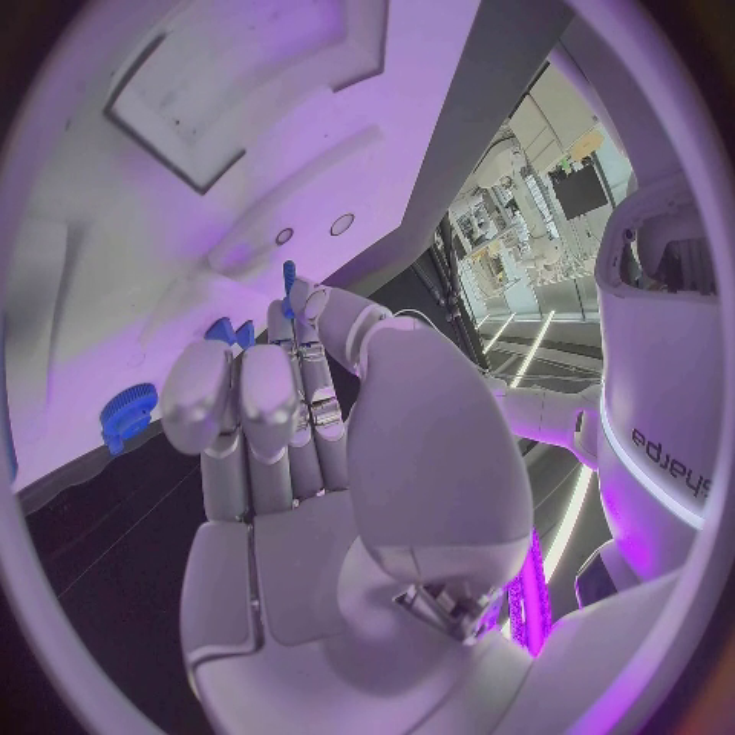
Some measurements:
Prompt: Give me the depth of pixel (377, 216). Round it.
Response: It's 19cm away.

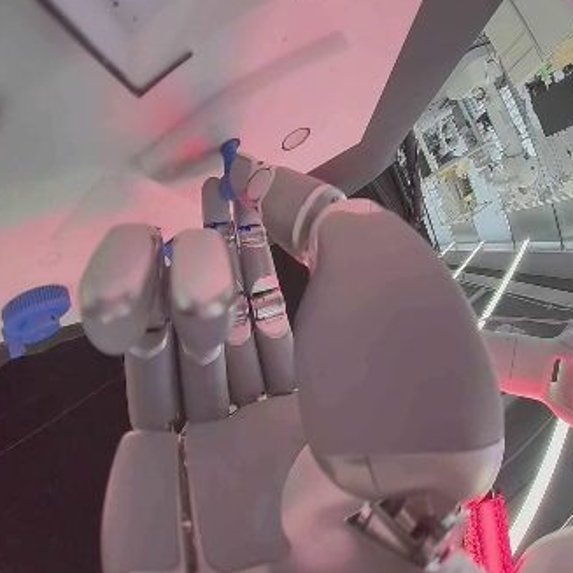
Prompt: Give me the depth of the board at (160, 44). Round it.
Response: It's 4cm away.

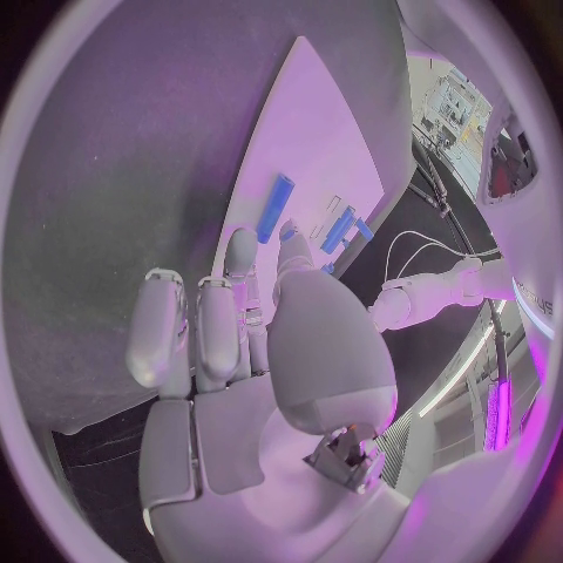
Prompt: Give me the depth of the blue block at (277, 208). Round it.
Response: It's 12cm away.

